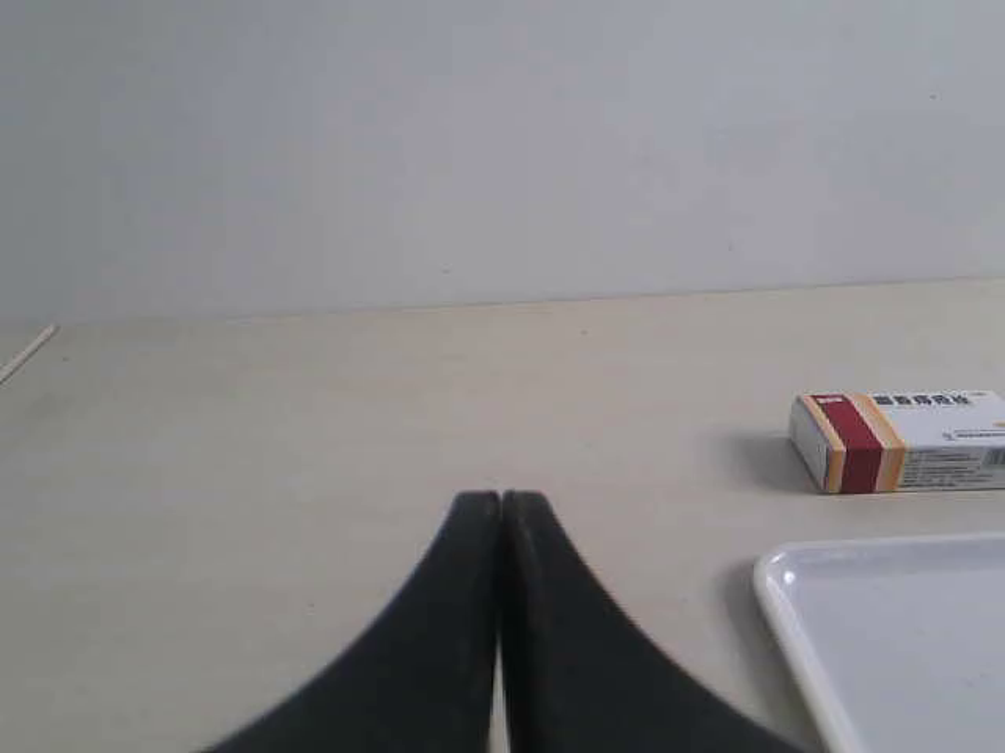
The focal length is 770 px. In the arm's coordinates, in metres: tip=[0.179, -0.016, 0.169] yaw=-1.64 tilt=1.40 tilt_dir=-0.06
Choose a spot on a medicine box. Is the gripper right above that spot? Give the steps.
Medicine box: pixel (899, 441)
Going straight down, the gripper lands: below the picture
Offset right in the picture ≈ 0.209 m
Offset up in the picture ≈ 0.256 m
Picture right, in the arm's axes = (cos(yaw), sin(yaw)) = (cos(-1.64), sin(-1.64)) = (-0.069, -0.998)
Picture up, in the arm's axes = (-sin(yaw), cos(yaw)) = (0.998, -0.069)
Move = offset right × picture right + offset up × picture up = 0.209 × (-0.069, -0.998) + 0.256 × (0.998, -0.069) = (0.241, -0.226) m
New position = tip + move = (0.179, -0.016) + (0.241, -0.226) = (0.420, -0.242) m
Distance to move = √(0.241² + (-0.226)²) = 0.330 m
Lined up (within 0.02 m)? 0.330 ≥ 0.02, so no
